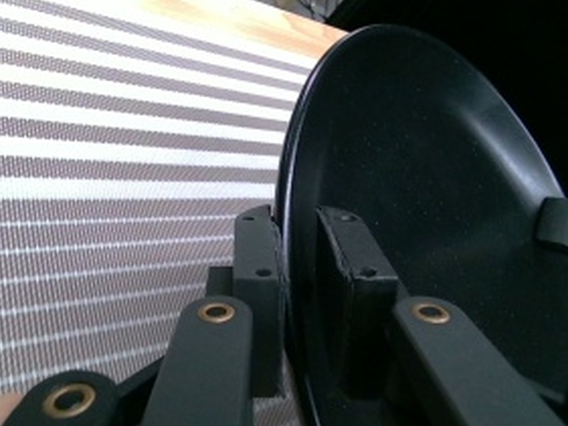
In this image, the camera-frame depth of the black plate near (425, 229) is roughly 0.186 meters.
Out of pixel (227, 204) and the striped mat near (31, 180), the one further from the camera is pixel (227, 204).
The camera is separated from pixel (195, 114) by 0.280 meters.
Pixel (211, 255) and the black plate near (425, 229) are 0.110 meters apart.
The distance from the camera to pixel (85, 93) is 0.235 meters.
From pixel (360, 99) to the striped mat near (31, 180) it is 0.149 meters.
